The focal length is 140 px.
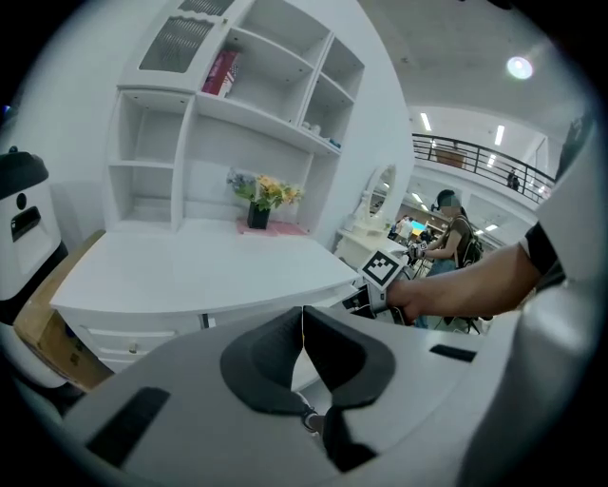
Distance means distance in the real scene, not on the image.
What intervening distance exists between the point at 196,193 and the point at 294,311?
0.806 m

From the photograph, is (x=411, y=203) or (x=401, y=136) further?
(x=411, y=203)

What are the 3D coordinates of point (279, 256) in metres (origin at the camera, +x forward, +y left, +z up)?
(0.575, 0.095, -0.068)

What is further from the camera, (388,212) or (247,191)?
(388,212)

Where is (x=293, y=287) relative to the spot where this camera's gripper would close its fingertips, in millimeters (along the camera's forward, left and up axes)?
(313, 38, -93)

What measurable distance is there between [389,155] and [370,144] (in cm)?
42.1

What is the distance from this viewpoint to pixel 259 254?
537 mm

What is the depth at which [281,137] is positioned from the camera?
68.1cm

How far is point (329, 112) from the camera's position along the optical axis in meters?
0.734

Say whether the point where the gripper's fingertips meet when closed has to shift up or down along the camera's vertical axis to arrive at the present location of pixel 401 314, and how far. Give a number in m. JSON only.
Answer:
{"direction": "down", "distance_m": 0.082}

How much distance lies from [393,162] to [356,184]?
76.6 cm

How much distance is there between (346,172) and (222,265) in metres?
1.115

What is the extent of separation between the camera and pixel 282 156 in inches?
30.83

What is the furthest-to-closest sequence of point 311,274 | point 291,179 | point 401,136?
1. point 401,136
2. point 291,179
3. point 311,274

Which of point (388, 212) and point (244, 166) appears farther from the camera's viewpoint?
point (388, 212)

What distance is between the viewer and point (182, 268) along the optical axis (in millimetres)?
328

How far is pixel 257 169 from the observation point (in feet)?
2.442

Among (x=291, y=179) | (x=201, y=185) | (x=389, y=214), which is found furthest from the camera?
(x=389, y=214)

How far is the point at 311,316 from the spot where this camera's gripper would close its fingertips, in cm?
1.6

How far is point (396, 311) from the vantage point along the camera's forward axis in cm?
21.7

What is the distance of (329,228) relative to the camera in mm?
1296

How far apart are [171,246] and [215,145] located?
0.523m

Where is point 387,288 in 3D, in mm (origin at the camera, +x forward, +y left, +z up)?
(226, -149, -87)

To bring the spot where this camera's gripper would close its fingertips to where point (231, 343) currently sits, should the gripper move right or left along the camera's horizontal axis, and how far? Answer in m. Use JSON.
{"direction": "left", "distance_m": 0.043}

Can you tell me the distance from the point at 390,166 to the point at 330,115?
1017 millimetres

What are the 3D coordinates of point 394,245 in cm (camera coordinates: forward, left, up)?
(157.1, -111.3, -7.7)

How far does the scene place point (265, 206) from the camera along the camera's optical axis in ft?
2.044
